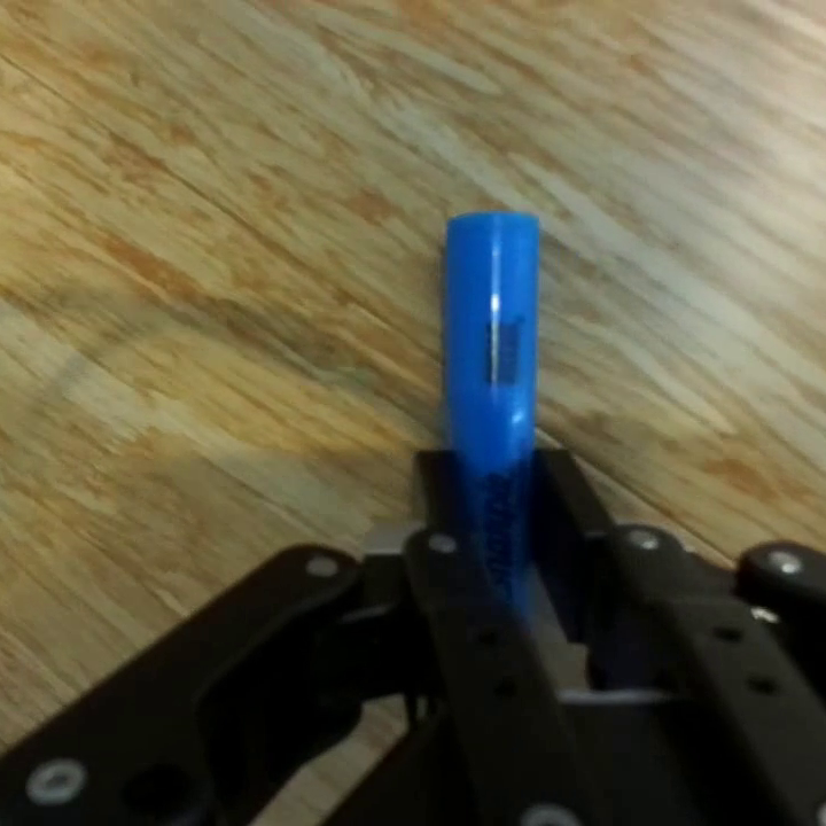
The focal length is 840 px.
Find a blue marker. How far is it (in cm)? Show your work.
Location: (492, 239)
Opposite edges: (447, 410), (534, 412)
Apparent size = sqrt((534 - 447)**2 + (412 - 410)**2) = 87 px
Physical size ~ 1.7 cm
Distance from the camera = focal length * physical size / apparent size = 840 * 1.7 / 87 = 16.4 cm
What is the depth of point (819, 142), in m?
0.163
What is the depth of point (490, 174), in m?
0.178
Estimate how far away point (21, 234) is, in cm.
20.5
